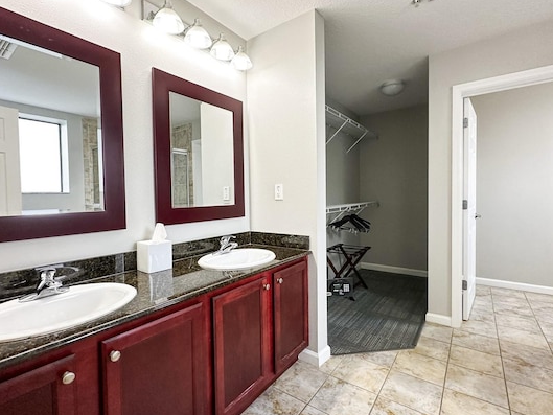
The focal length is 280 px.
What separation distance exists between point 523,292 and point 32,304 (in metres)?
4.54

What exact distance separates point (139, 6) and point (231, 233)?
1530 mm

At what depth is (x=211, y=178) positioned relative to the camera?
2.01 m

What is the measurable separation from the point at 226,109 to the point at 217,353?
163cm

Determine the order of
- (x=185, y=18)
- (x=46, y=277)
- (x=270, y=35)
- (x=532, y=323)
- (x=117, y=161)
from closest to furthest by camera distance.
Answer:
1. (x=46, y=277)
2. (x=117, y=161)
3. (x=185, y=18)
4. (x=270, y=35)
5. (x=532, y=323)

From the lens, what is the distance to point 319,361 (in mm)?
2010

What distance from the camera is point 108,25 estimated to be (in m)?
1.41

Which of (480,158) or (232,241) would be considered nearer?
(232,241)

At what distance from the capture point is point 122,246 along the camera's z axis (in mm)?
1476

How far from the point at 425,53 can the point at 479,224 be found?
7.46 ft

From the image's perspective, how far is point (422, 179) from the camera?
160 inches

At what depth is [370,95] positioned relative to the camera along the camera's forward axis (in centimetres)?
367

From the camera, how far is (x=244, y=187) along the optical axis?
2.24 metres

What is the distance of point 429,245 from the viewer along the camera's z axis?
268cm

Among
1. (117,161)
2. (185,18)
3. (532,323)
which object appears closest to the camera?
(117,161)

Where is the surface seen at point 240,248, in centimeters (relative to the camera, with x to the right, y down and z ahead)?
(-28, 31, 213)

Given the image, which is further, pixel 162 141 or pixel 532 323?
pixel 532 323

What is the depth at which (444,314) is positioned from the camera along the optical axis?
2.65 m

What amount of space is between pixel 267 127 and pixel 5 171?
1.56 metres

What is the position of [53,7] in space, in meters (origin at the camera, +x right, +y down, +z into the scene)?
(-1.01, -0.90, 1.21)

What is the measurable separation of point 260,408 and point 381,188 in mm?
3606

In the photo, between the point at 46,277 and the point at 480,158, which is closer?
the point at 46,277

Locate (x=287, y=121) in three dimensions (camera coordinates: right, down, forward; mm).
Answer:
(79, -632, 2050)
